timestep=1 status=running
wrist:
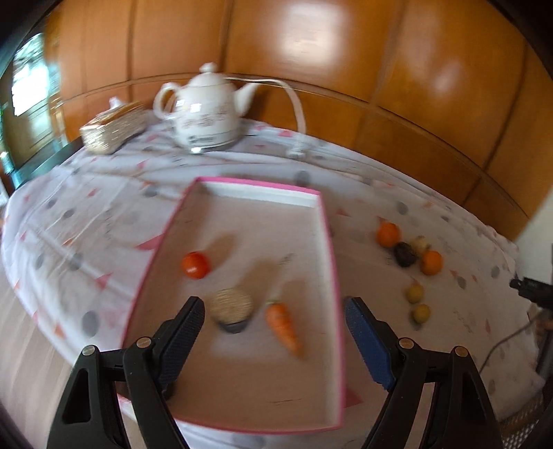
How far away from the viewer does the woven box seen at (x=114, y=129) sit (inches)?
about 14.6 in
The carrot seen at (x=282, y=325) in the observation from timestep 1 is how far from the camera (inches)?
about 7.2 in
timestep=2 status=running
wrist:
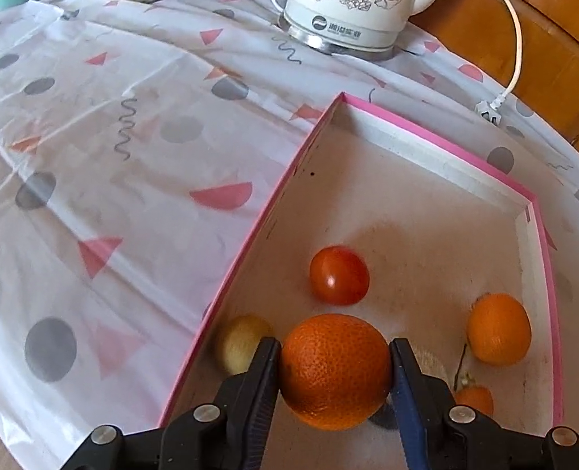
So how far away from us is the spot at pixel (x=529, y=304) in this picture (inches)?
about 7.9 in
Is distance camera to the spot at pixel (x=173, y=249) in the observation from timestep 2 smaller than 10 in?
yep
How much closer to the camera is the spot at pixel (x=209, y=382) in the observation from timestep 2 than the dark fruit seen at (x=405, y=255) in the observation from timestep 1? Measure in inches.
5.5 in
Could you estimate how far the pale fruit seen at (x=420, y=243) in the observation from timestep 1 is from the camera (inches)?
about 11.7 in
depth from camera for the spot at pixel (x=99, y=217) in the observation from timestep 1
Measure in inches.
about 10.1 in
